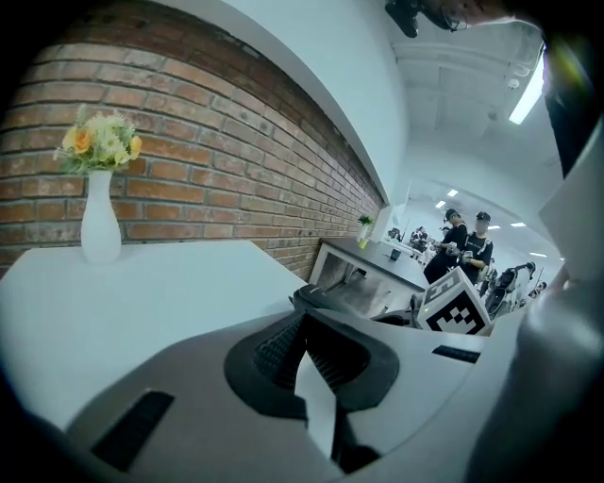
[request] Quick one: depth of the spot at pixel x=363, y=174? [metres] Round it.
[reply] approx. 1.19m
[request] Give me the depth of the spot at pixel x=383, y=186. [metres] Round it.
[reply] approx. 1.39m
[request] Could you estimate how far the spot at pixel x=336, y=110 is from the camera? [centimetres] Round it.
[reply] approx. 49cm
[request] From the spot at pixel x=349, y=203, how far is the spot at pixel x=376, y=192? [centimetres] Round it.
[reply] approx. 82cm
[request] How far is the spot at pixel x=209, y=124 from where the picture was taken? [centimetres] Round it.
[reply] approx. 29cm
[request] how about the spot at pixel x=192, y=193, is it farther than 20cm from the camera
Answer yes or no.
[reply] yes
